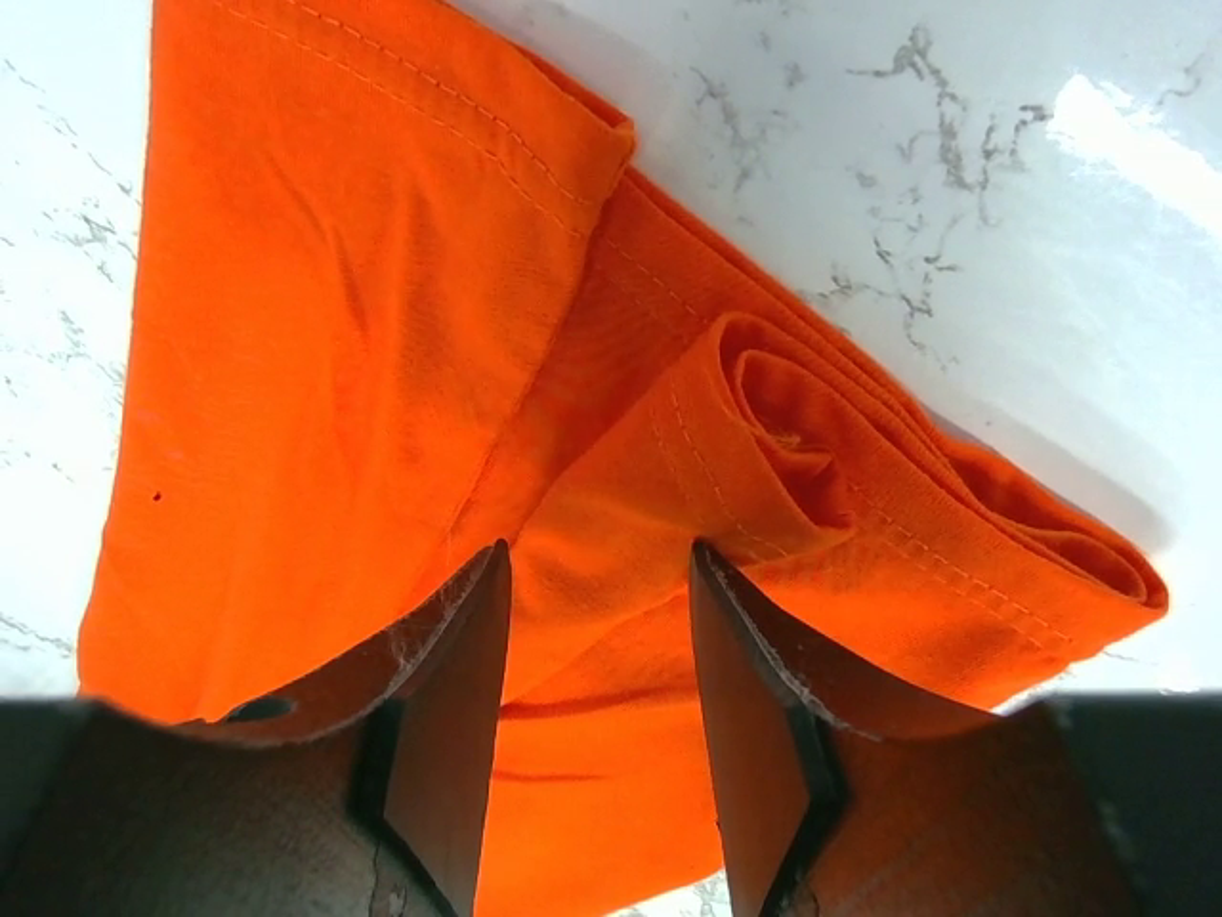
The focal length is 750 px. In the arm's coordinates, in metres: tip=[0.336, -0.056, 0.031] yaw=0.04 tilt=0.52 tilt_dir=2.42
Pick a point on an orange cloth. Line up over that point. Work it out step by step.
Orange cloth: at (434, 333)
Spot straight below the gripper: (607, 550)
Gap right in the image ≈ -0.040 m
Gap up in the image ≈ 0.039 m
Image right, in the arm's axes = (cos(yaw), sin(yaw)) = (cos(0.04), sin(0.04)) = (0.999, 0.040)
Image up, in the arm's axes = (-sin(yaw), cos(yaw)) = (-0.040, 0.999)
Move = gap right × image right + gap up × image up = -0.040 × (0.999, 0.040) + 0.039 × (-0.040, 0.999) = (-0.042, 0.037) m
New position = tip + move = (0.336, -0.056) + (-0.042, 0.037) = (0.294, -0.019) m
Distance to move = √((-0.042)² + 0.037²) = 0.056 m
Already lined up (within 0.02 m)? 0.056 ≥ 0.02, so no
